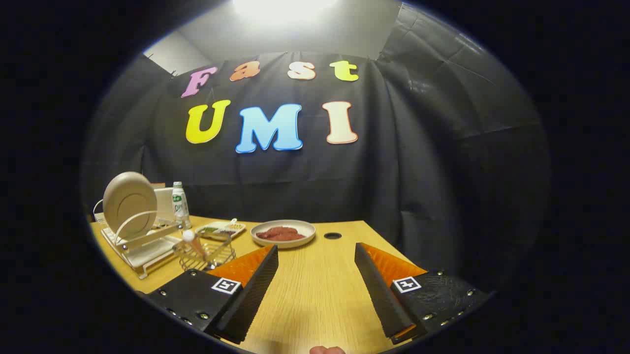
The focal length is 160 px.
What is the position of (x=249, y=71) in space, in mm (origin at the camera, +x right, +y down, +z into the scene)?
(-486, -890, 766)

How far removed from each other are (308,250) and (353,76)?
1160 millimetres

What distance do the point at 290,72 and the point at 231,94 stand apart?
0.414 meters

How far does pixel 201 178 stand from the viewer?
2.368 ft

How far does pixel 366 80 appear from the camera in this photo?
829 millimetres

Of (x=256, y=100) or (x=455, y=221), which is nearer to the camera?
(x=455, y=221)

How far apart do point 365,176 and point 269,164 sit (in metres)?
0.496

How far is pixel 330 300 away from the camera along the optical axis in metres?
0.176

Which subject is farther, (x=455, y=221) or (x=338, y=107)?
(x=338, y=107)

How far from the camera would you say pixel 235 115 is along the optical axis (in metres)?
0.756

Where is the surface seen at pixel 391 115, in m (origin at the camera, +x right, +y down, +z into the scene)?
(0.423, -0.456, 0.802)

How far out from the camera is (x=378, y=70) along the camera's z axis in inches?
32.42

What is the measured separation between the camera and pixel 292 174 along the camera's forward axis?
788 mm

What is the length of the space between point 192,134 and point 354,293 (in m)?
1.118

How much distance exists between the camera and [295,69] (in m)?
0.807

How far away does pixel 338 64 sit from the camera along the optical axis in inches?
33.10

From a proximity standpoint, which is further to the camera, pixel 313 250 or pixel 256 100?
pixel 256 100
